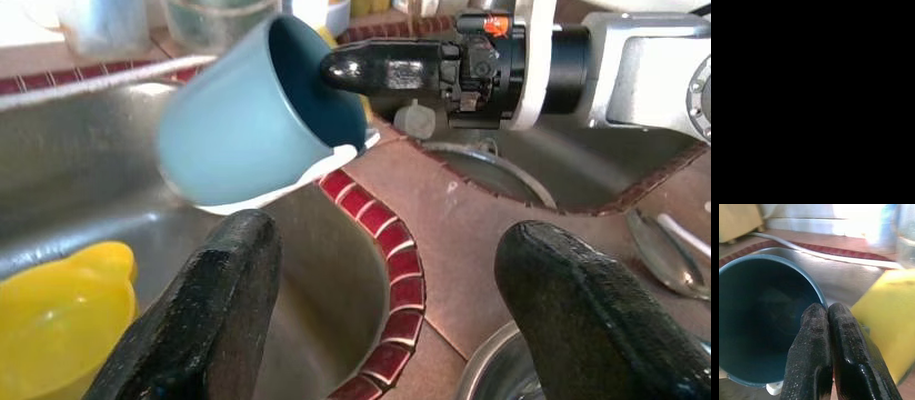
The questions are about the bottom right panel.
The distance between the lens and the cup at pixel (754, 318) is 6.3 inches.
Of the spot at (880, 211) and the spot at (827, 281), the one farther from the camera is the spot at (827, 281).
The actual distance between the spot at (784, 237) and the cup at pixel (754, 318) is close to 14.4 inches.
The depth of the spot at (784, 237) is 18.3 inches.
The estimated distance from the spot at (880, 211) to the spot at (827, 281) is 6.8 inches.
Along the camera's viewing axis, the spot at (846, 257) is 11.9 inches out.
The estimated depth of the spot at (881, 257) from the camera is 10.7 inches.
